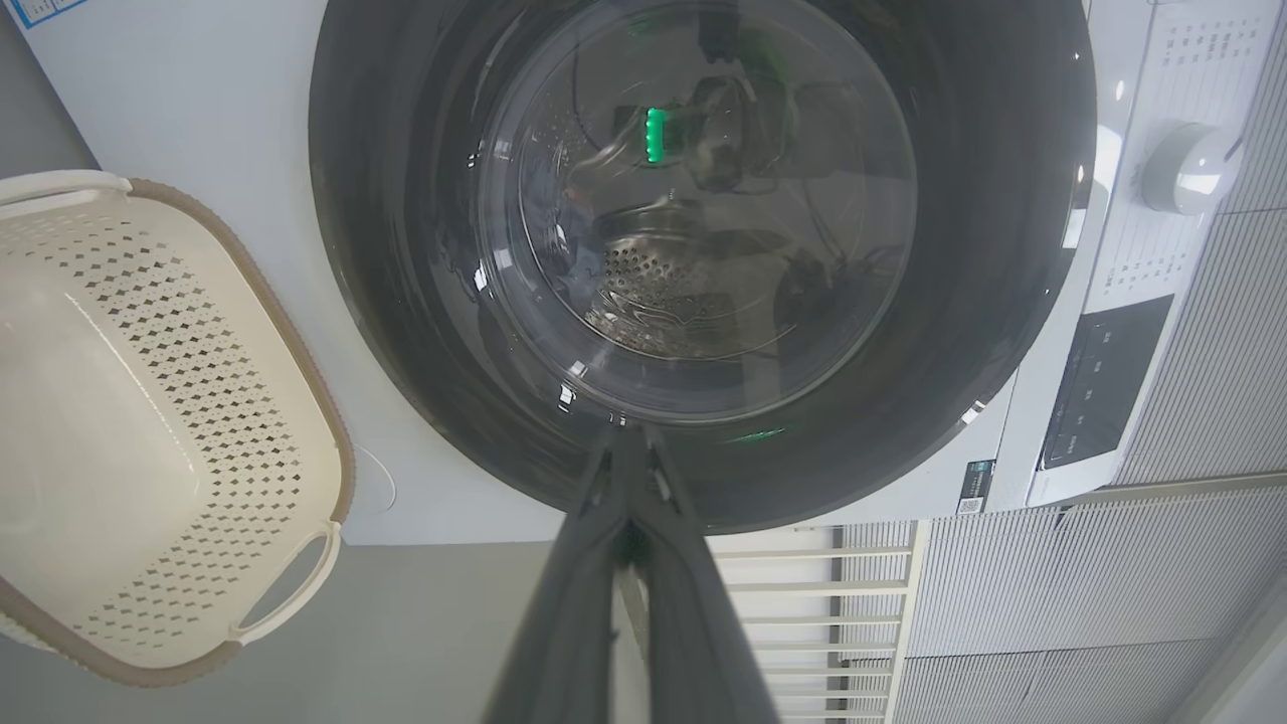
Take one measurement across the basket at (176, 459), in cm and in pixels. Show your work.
Real span ≈ 30.1 cm
Edges: (176, 191), (176, 683)
Apparent span = 683 - 191 = 492 px
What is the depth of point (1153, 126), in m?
0.27
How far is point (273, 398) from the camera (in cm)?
39.7
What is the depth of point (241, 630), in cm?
30.6
